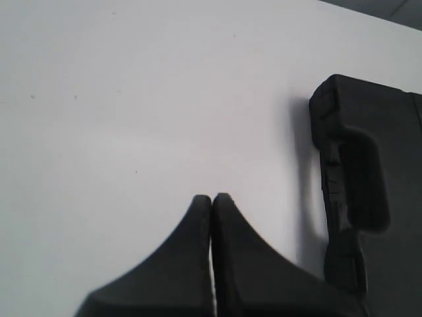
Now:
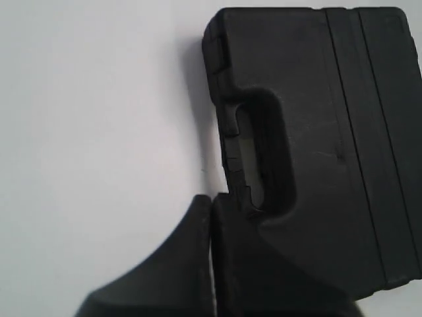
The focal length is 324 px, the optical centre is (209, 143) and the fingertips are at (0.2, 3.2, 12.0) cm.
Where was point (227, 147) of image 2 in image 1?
[328, 172]
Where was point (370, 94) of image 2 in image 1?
out of view
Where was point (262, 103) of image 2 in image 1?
[361, 144]
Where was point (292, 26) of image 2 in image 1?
[386, 98]
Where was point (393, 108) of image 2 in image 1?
out of view
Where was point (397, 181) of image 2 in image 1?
out of view
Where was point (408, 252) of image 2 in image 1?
out of view
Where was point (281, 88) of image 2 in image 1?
[378, 136]
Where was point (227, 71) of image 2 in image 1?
[335, 113]
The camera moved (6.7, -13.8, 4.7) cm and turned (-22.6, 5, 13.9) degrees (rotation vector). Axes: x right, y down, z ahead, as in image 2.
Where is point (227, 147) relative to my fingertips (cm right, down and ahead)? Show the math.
Same point in image 1: (328, 172)
Lens distortion: small
Corrected for the turn = (328, 172) rotated by (22.6, -5, -13.9) degrees = (291, 15)
Disparity in y = 15 - 147 = -132 px
Pixels from centre = 15 - 143 = -128 px
Depth = (focal length · move down - pixels from centre · move ahead) / disparity = (324 · (-13.8) - (-128) · 4.7) / (-132) = (-4471.2 - (-601.6)) / (-132) = -3869.6 / (-132) = 29.3 cm
Right of the camera = (x - centre x) · depth / focal length = (227 - 209) · 29.3 / 324 = 1.6 cm
Down from the camera = (y - centre y) · depth / focal length = (147 - 143) · 29.3 / 324 = 0.4 cm
From the fingertips = (right, down, depth) - fingertips = (1.6, 0.4, 29.3) - (0.2, 3.2, 12.0) = (1.4, -2.8, 17.3) cm
Would closing now pinch that exact spot? no
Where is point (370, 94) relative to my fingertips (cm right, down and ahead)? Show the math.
Same point in image 1: out of view, so can't triangulate
Estimated depth ≈ 30.3 cm
Right of the camera ≈ 14.9 cm
Down from the camera ≈ -4.5 cm
From the fingertips = (right, down, depth) - fingertips = (14.9, -4.5, 30.3) - (0.2, 3.2, 12.0) = (14.7, -7.7, 18.3) cm
Would closing now pinch that exact spot? no
